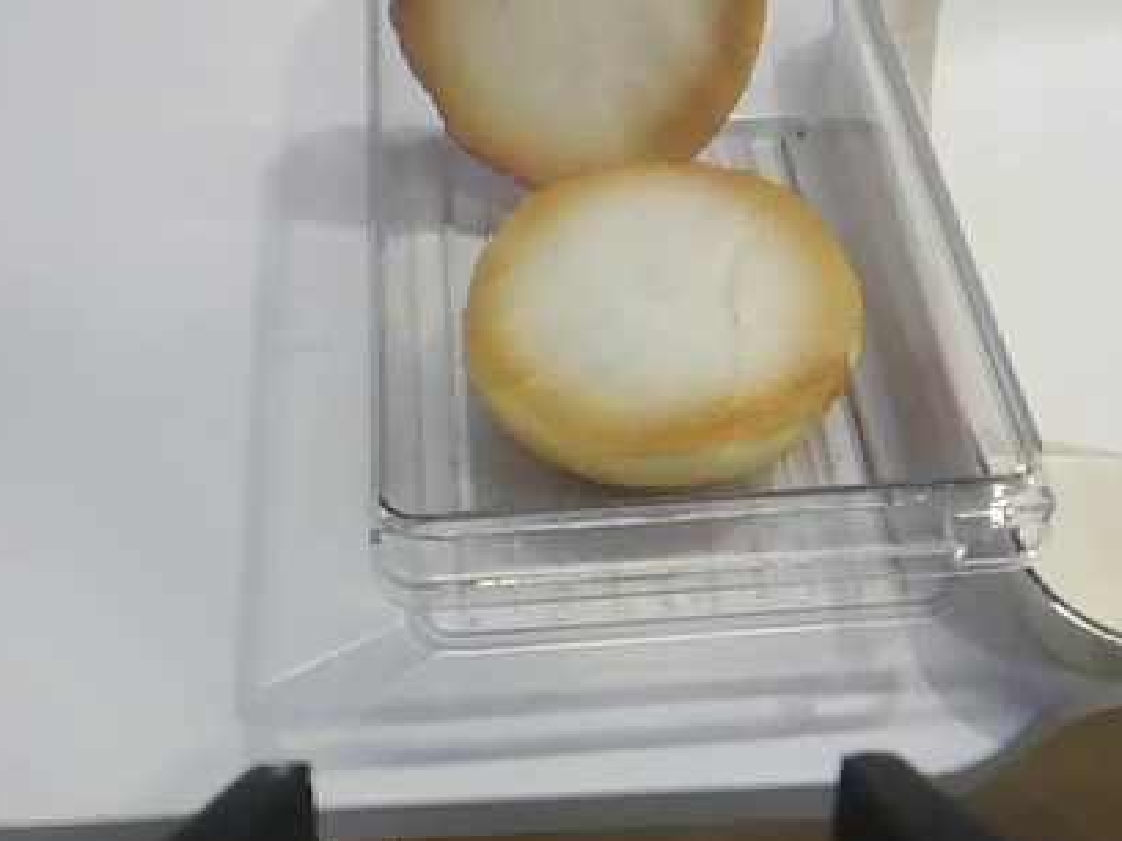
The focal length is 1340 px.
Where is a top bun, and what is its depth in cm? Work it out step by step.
Position in the image: (554, 89)
Endpoints: (430, 92), (741, 92)
Span in the image = 741 - 430 = 311 px
Actual span: about 8.3 cm
Distance = focal length * actual span / span in the image = 1340 * 8.3 / 311 = 35.8 cm
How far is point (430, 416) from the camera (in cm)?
34.2
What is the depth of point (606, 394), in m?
0.306
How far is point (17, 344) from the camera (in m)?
0.359
